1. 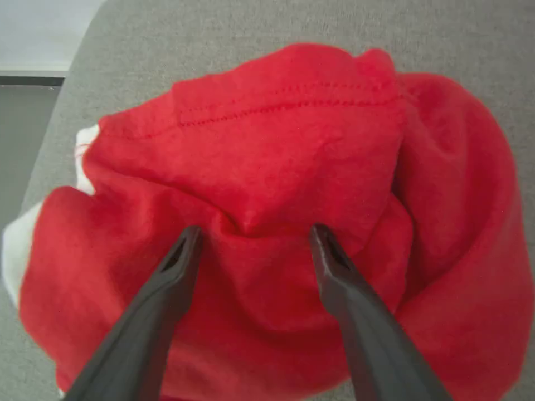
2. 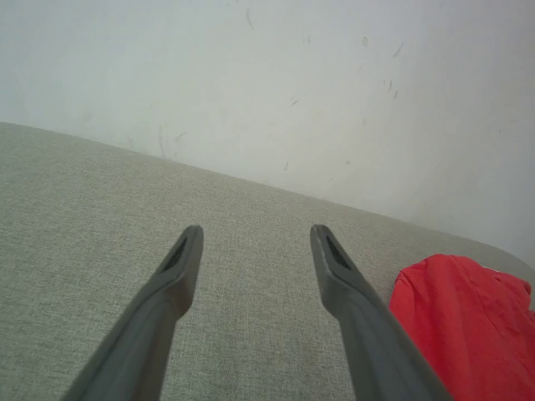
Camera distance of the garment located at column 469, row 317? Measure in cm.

23.6 centimeters or so.

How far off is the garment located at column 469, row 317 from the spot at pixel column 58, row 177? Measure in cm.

Somewhere around 43.9 centimeters.

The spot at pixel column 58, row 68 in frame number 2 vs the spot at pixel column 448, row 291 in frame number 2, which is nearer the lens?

It looks like the spot at pixel column 448, row 291 in frame number 2 is nearer.

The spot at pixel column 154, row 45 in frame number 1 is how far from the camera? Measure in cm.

Approximately 21.1 centimeters.

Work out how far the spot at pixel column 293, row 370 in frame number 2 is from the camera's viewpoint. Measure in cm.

Roughly 18.6 centimeters.

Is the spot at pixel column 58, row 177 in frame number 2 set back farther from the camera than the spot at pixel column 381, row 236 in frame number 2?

No.

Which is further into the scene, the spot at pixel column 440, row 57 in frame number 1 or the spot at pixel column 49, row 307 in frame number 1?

The spot at pixel column 440, row 57 in frame number 1 is further away.

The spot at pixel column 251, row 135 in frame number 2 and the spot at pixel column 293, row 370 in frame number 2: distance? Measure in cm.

Roughly 45.5 centimeters in a straight line.

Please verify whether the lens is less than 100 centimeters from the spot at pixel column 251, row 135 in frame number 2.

Yes.

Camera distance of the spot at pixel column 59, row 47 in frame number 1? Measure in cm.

55.3 centimeters or so.

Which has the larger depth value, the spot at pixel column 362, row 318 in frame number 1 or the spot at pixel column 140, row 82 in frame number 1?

The spot at pixel column 140, row 82 in frame number 1.

